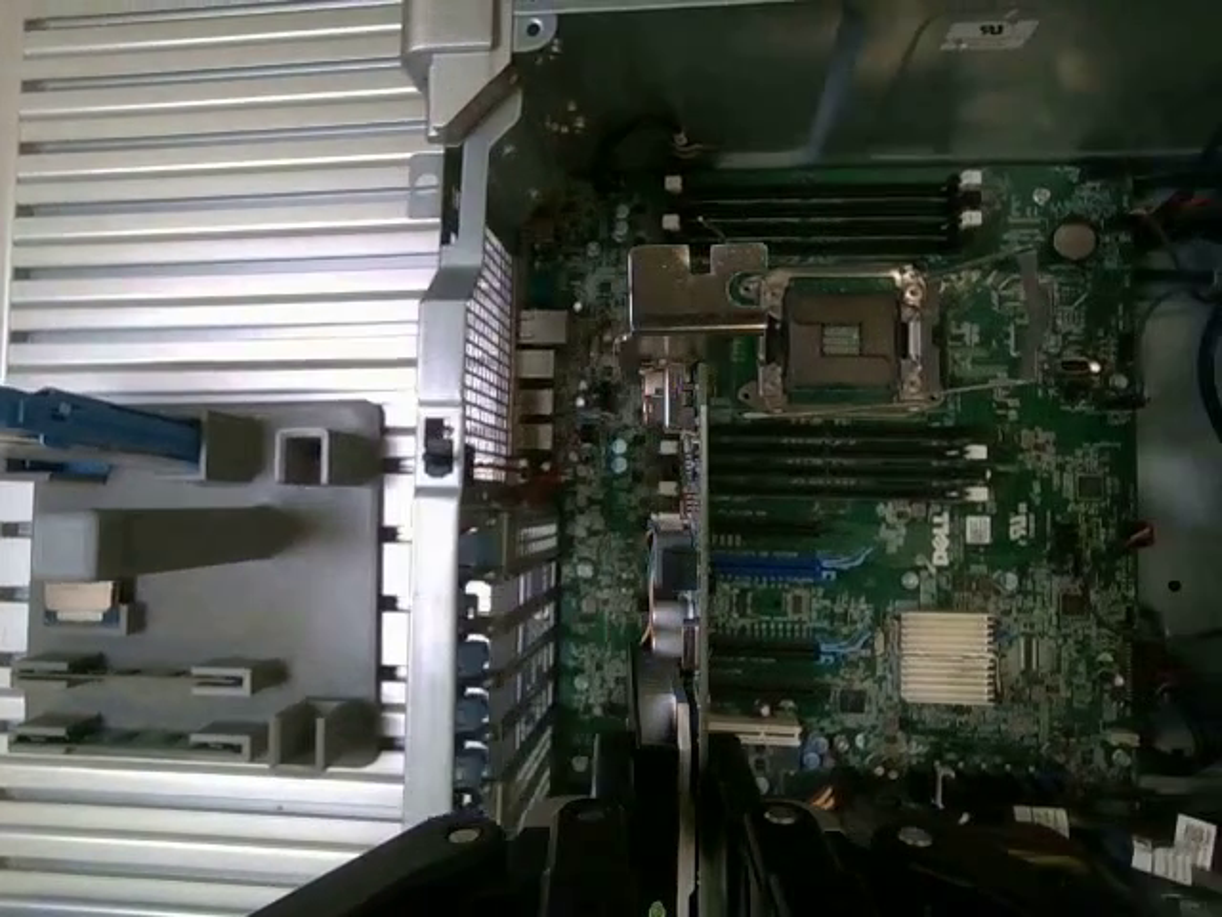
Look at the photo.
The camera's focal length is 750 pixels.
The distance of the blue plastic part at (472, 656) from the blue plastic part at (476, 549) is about 0.04 metres.
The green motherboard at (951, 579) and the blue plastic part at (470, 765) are 0.25 metres apart.
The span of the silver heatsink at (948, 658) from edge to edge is 0.04 metres.
